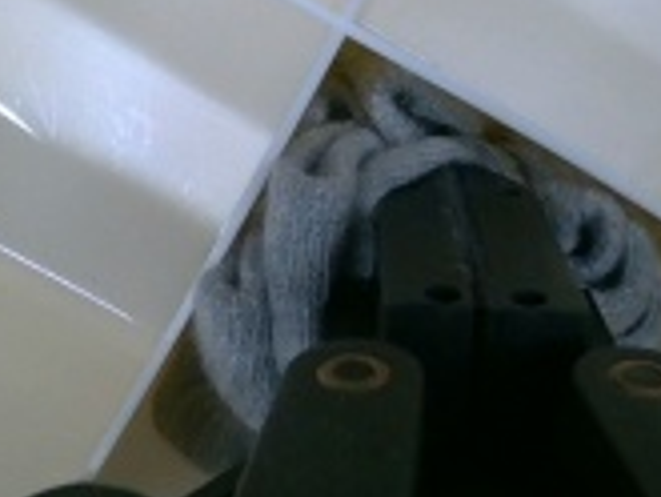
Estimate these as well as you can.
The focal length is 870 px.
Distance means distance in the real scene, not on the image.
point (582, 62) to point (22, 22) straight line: 84 mm.
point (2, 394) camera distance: 116 mm.
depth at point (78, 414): 110 mm.
